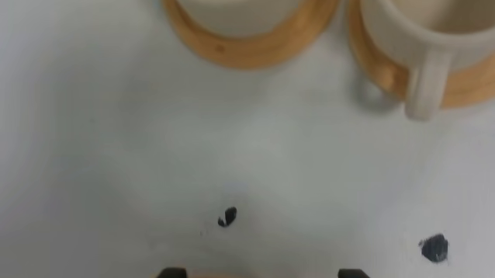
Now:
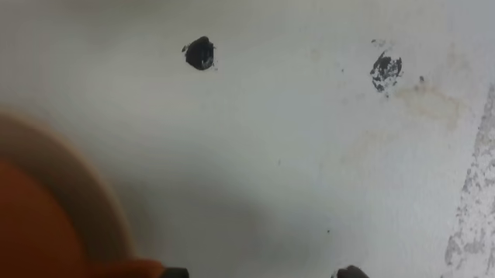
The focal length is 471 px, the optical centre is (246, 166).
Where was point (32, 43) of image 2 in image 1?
[284, 223]
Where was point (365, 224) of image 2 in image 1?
out of view
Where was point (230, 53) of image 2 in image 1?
[468, 253]
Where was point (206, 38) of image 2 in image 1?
[445, 237]
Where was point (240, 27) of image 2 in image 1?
[479, 231]
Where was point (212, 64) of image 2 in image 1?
[448, 260]
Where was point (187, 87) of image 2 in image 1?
[423, 277]
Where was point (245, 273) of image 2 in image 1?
out of view
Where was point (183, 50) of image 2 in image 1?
[422, 245]
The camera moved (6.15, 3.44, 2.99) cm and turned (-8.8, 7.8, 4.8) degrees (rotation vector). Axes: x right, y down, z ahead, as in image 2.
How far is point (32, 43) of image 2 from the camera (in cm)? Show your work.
Same point in image 1: (284, 223)
Lens distortion: small
With the camera's turn undone = (284, 223) rotated by (8.8, -7.8, -4.8) degrees = (221, 150)
Parallax in x = 221 - 32 = 189 px
Pixels from centre = 221 - 246 = -25 px
Depth = (focal length · move right - pixels from centre · move ahead) / parallax = (471 · 6.15 - (-25) · 2.99) / 189 = (2896.65 - (-74.75)) / 189 = 2971.4 / 189 = 15.7 cm
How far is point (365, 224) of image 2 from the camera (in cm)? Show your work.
Same point in image 1: out of view, so can't triangulate
Depth ≈ 15.5 cm
